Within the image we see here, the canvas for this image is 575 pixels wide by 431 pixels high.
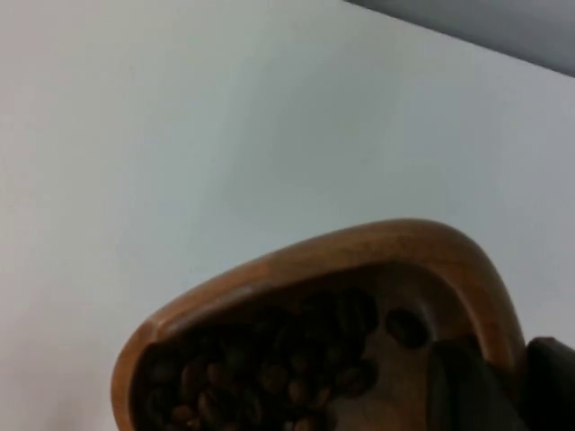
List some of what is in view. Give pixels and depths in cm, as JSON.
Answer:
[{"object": "brown wooden cup", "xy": [314, 333], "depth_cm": 12.6}]

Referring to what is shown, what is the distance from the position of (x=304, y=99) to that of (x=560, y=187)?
0.19 meters

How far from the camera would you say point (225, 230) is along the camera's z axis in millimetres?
385

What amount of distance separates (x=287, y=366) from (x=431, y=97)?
31.9 centimetres

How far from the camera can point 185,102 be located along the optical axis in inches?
15.83

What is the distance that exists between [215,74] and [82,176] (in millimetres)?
121

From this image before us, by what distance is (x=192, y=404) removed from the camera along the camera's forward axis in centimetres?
12.8

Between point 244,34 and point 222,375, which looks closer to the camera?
point 222,375

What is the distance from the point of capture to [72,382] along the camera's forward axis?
1.216 ft

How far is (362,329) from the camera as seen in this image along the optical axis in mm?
126

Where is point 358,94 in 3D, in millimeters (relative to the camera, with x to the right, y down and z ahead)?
(52, -100, 401)

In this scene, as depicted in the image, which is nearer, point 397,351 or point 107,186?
point 397,351

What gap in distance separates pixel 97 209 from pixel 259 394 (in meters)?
0.30

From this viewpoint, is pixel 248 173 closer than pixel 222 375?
No

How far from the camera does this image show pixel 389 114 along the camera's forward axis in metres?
0.40

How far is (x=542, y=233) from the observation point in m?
0.38

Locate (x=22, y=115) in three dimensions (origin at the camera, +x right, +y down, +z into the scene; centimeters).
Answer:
(-19.2, -8.5, 40.3)

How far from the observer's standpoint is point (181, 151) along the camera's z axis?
0.40 m
